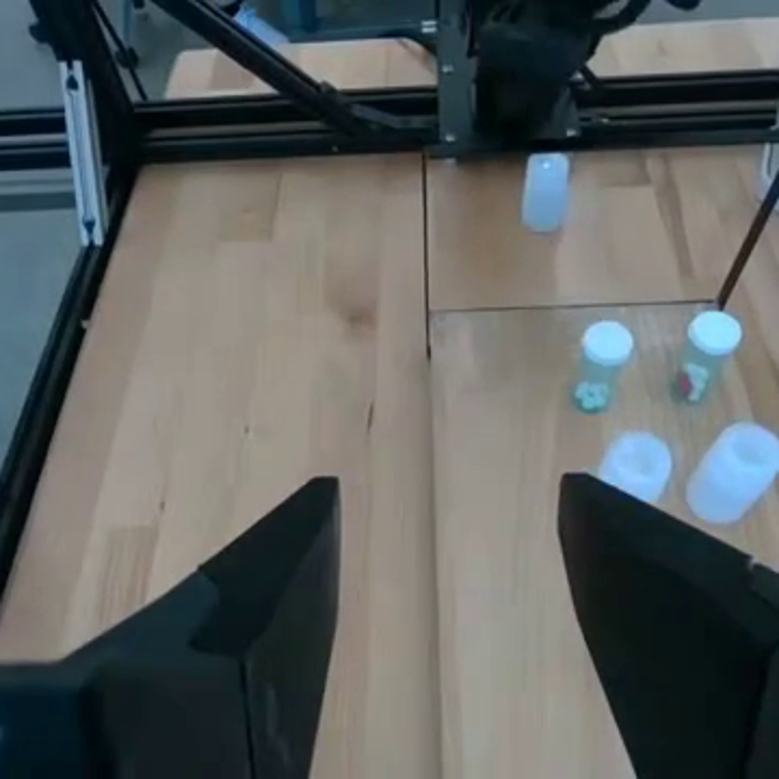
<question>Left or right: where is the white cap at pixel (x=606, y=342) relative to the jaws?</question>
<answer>right</answer>
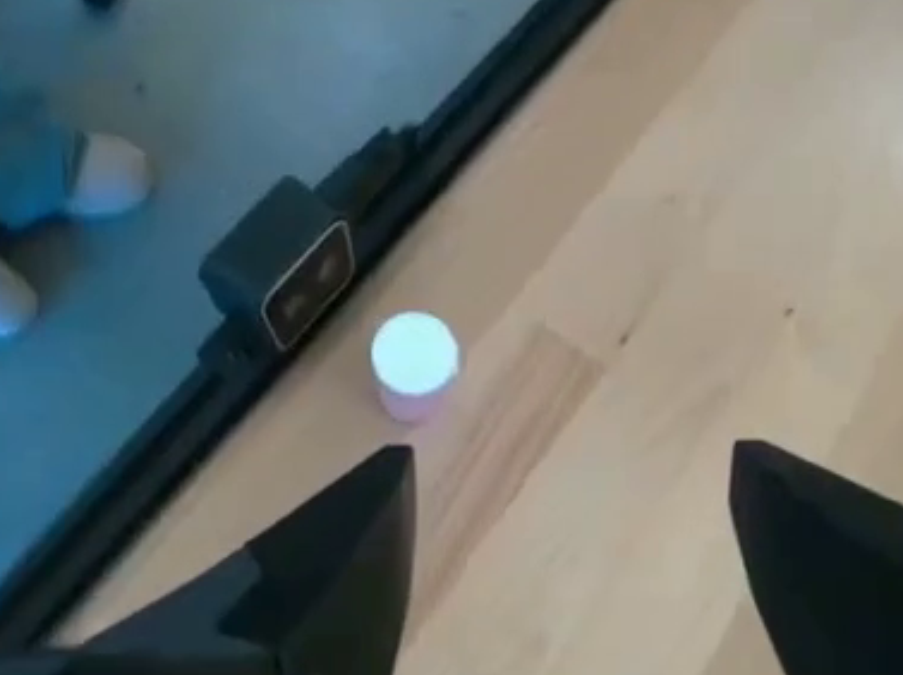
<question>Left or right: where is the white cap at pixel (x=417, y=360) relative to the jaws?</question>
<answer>left</answer>
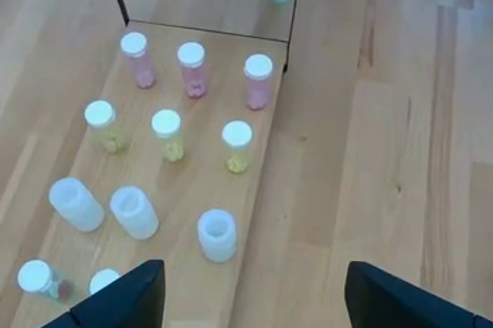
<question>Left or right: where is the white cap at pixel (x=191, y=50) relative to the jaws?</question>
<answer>left</answer>
